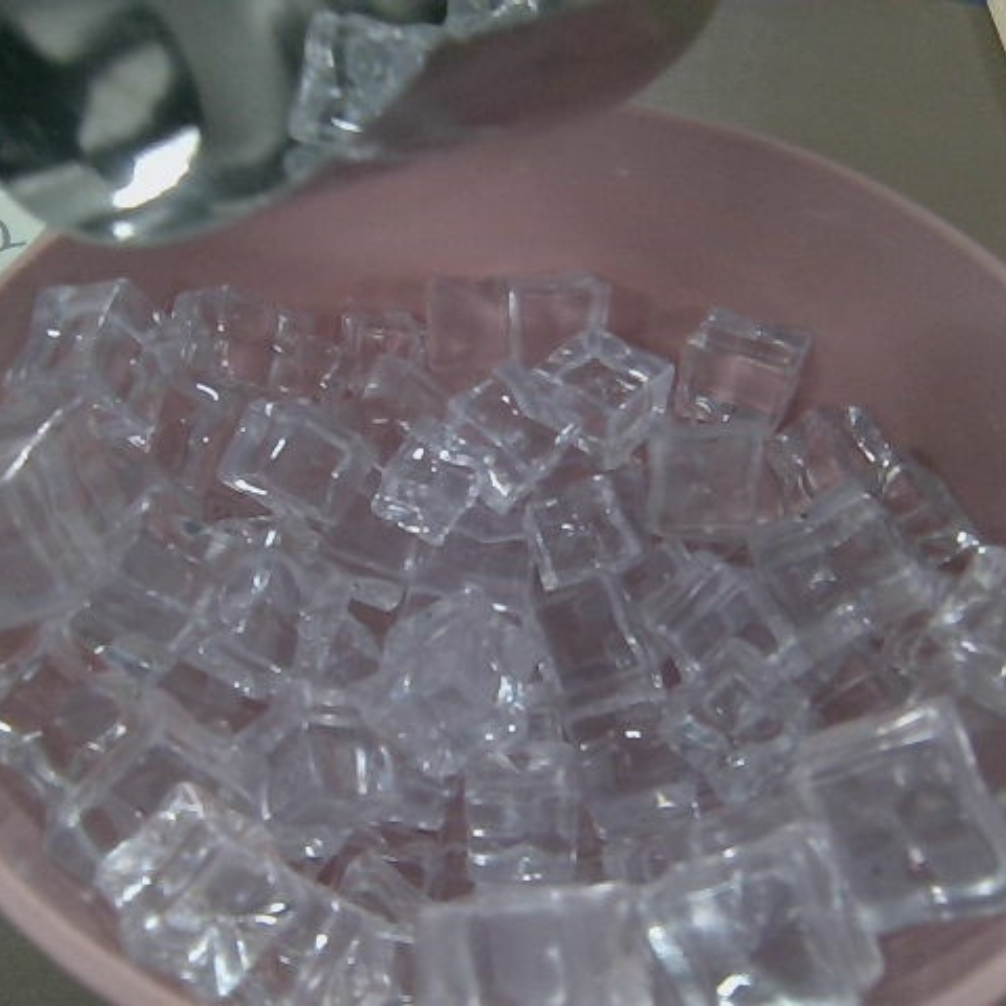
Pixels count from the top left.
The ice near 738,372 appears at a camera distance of 0.22 meters.
